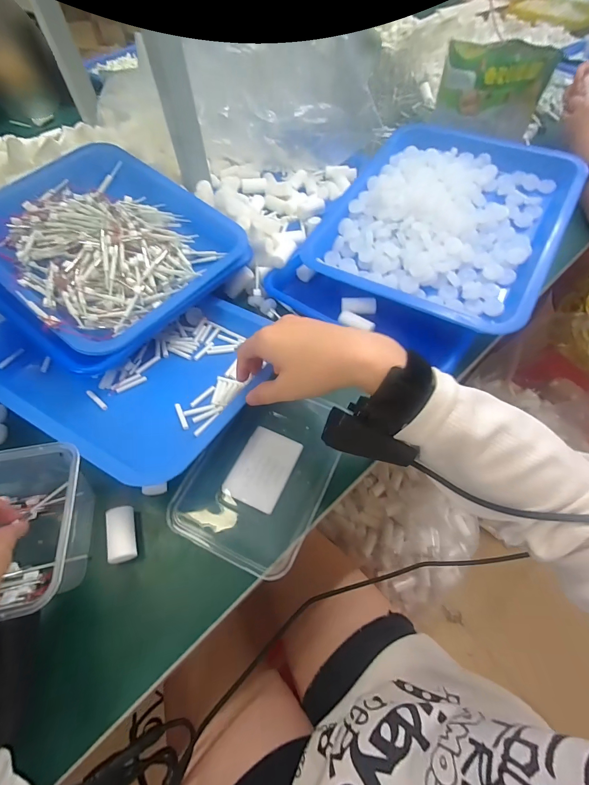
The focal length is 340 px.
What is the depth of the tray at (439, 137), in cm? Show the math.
Endpoints: (325, 214), (542, 293)
Actual size ≈ 30.1 cm
Apparent size = √((542 − 325)² + (293 − 214)²) = 231 px
Distance from the camera = focal length × actual size / apparent size = 340 × 30.1 / 231 = 44.3 cm
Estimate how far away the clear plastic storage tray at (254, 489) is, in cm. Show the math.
Endpoints: (324, 400), (231, 564)
Actual size ≈ 17.6 cm
Apparent size = √((324 − 231)² + (564 − 400)²) = 189 px
Distance from the camera = focal length × actual size / apparent size = 340 × 17.6 / 189 = 31.7 cm
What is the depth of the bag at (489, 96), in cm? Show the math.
Endpoints: (444, 64), (546, 87)
Actual size ≈ 15.3 cm
Apparent size = √((546 − 444)² + (87 − 64)²) = 105 px
Distance from the camera = focal length × actual size / apparent size = 340 × 15.3 / 105 = 49.5 cm
